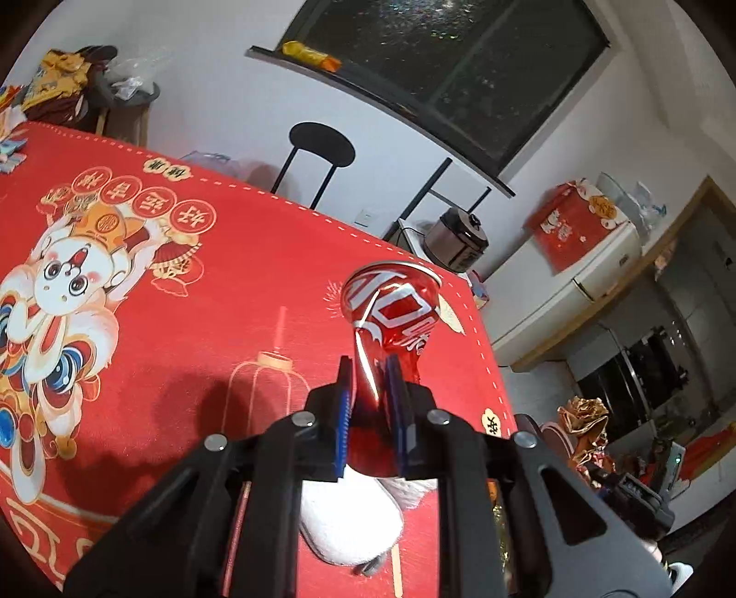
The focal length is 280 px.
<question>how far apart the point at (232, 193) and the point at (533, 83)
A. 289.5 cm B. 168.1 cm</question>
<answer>B.</answer>
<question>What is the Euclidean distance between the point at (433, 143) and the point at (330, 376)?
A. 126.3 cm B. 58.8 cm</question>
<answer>A.</answer>
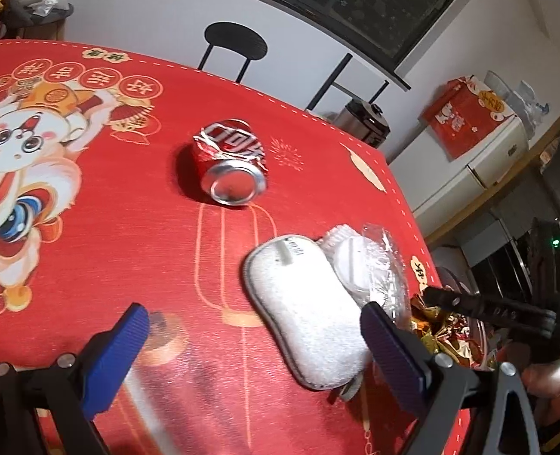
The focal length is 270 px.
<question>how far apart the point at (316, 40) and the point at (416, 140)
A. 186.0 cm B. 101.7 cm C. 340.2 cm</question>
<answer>B.</answer>
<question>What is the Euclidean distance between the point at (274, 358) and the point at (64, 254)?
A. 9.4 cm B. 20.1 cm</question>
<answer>B.</answer>
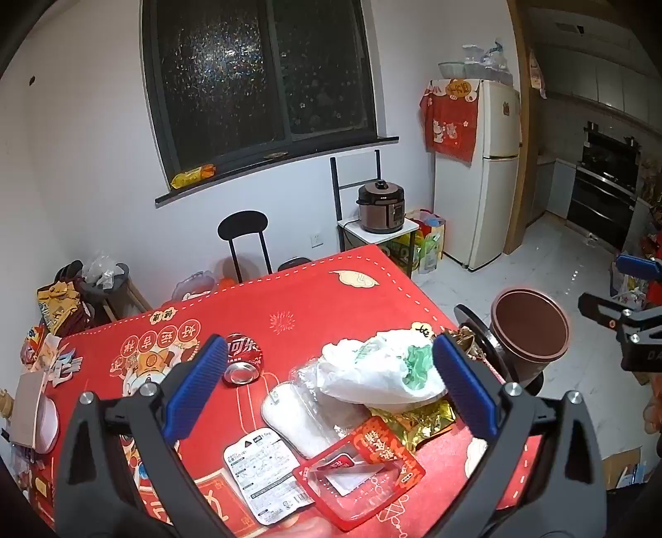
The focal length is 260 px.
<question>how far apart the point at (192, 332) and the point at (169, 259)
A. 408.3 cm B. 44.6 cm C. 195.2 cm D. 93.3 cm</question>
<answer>D.</answer>
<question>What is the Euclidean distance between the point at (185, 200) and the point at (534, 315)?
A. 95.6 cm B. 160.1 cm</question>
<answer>B.</answer>
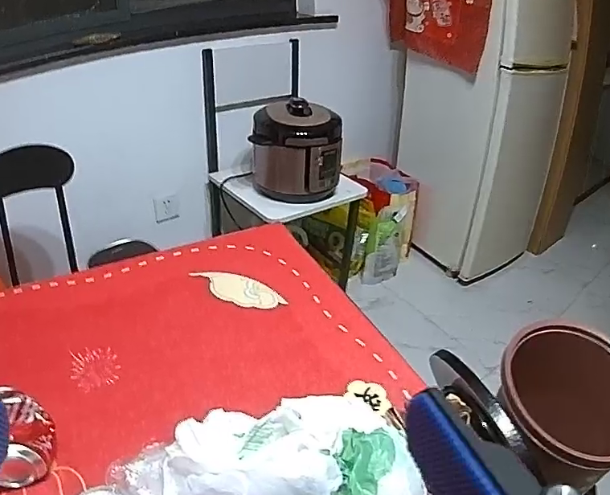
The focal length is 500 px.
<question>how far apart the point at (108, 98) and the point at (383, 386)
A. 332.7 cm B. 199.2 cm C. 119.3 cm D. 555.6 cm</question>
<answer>C.</answer>
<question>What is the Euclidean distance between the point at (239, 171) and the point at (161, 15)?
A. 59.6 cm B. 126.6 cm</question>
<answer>A.</answer>
